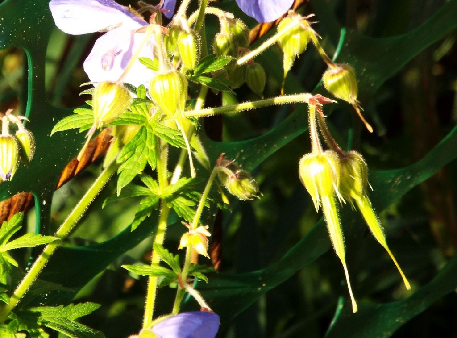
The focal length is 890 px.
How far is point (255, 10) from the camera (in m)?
0.185
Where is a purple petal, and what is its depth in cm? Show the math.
Position in the image: (118, 58)
Edge pixels: (84, 60), (153, 55)
Apparent size = sqrt((153 - 84)^2 + (60 - 55)^2) = 69 px
Real size: about 1.4 cm
Distance = focal length * real size / apparent size = 890 * 1.4 / 69 = 18.1 cm
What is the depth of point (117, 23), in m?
0.186
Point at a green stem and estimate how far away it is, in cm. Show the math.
Position in the image: (189, 248)
Edge pixels: (173, 313), (216, 166)
Apparent size = sqrt((216 - 173)^2 + (313 - 166)^2) = 153 px
Real size: about 3.2 cm
Distance = focal length * real size / apparent size = 890 * 3.2 / 153 = 18.6 cm
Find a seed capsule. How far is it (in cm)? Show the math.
Position in the image: (320, 174)
Edge pixels: (318, 208), (320, 153)
Apparent size = sqrt((320 - 318)^2 + (208 - 153)^2) = 55 px
Real size: about 1.1 cm
Distance = focal length * real size / apparent size = 890 * 1.1 / 55 = 17.8 cm
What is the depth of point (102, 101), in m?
0.164
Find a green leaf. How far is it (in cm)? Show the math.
Position in the image: (135, 156)
Edge pixels: (117, 194), (151, 129)
Apparent size = sqrt((151 - 117)^2 + (194 - 129)^2) = 73 px
Real size: about 1.4 cm
Distance = focal length * real size / apparent size = 890 * 1.4 / 73 = 17.1 cm
